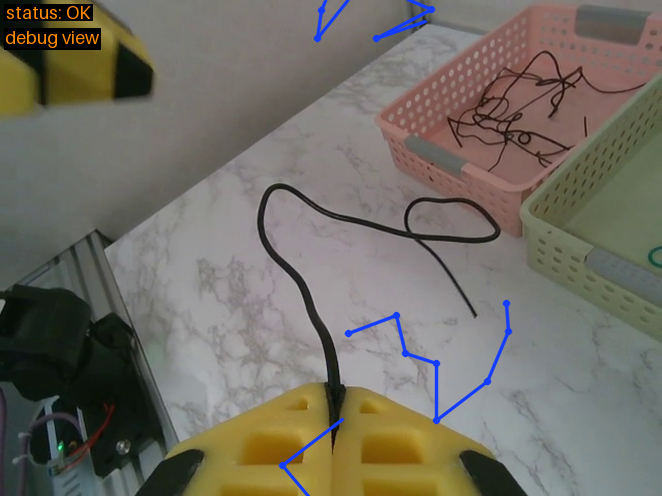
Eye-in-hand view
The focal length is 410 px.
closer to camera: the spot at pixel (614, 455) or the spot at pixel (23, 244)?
spot at pixel (614, 455)
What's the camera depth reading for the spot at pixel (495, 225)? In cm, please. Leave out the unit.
43
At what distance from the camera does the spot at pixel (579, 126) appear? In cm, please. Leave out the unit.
48
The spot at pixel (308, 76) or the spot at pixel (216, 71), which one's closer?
spot at pixel (216, 71)
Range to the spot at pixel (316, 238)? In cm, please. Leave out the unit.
51
